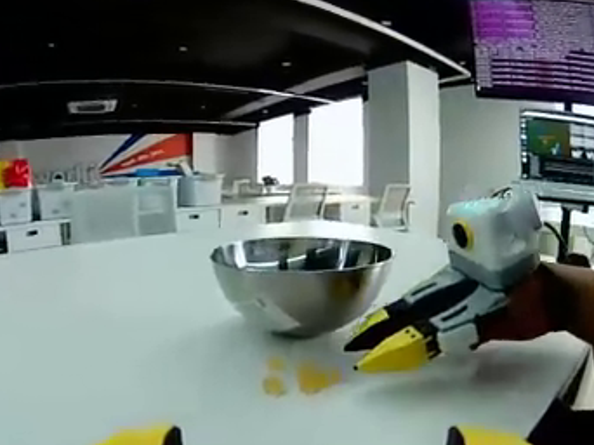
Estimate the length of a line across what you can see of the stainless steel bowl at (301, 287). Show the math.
Physical size ≈ 15.5 cm
Edges: (221, 286), (379, 286)
Size in pixels = 379 - 221 = 158 px
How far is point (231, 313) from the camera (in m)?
0.46
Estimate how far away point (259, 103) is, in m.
5.80
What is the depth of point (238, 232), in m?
1.27
